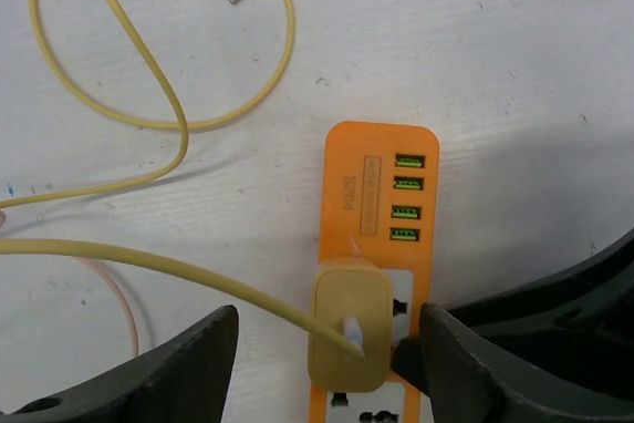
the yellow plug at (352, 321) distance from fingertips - 0.9 centimeters
